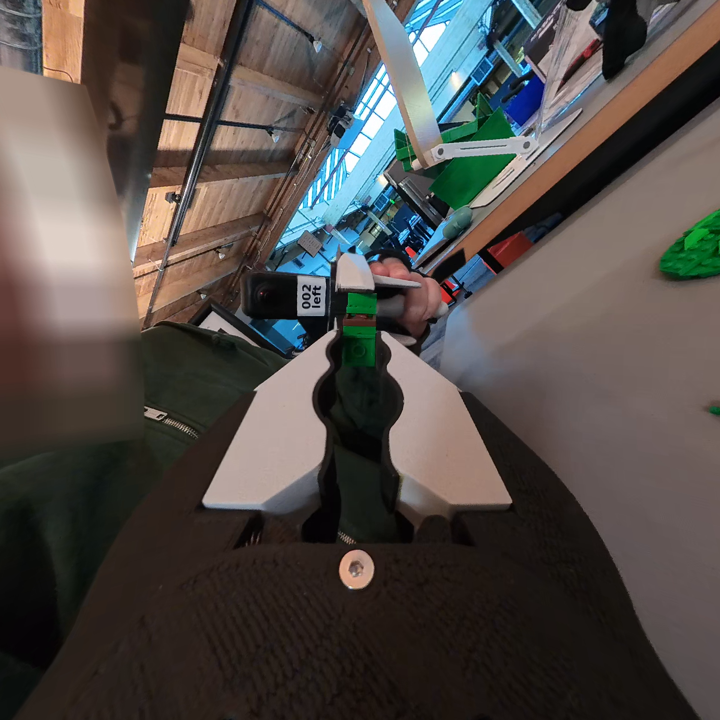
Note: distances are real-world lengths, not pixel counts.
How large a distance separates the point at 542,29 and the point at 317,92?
5.24m

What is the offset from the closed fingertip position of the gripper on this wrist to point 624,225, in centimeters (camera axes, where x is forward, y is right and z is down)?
(14.1, 25.8, -11.7)

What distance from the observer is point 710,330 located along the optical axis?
162 millimetres

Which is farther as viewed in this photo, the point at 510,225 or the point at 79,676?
the point at 510,225

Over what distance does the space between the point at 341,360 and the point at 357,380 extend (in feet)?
0.73

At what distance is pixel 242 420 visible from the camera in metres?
0.08

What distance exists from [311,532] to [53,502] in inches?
6.56

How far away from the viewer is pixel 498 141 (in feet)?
1.60

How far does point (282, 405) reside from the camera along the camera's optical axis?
0.09 m

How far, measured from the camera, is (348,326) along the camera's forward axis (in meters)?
0.15

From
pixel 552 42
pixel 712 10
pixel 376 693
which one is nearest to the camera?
pixel 376 693

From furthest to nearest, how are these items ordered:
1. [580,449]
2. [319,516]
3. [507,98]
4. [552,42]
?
[507,98]
[552,42]
[319,516]
[580,449]

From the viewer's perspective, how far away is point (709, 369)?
0.491 ft

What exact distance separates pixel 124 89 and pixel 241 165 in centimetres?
324.8

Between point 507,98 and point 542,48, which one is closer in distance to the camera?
point 542,48

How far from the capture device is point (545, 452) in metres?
0.19

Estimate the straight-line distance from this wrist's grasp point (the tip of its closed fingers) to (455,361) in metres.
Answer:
0.26

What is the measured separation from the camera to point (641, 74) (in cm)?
33.0

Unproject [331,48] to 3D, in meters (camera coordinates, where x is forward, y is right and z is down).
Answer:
(4.502, -0.428, -4.636)

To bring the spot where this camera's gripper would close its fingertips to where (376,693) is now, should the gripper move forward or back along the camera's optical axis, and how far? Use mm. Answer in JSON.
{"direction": "back", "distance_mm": 115}

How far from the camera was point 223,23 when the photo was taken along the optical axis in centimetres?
290.8

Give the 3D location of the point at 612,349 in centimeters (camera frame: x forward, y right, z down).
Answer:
(20.4, 17.1, -0.7)

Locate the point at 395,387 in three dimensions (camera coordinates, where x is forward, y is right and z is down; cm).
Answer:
(9.8, 1.1, 0.9)

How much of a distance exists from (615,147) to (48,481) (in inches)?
25.37

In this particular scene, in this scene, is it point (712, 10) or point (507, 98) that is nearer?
point (712, 10)

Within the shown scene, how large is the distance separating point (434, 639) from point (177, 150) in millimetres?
4873

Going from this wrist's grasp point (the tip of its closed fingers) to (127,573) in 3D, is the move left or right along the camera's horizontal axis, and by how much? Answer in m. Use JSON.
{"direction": "left", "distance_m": 0.041}
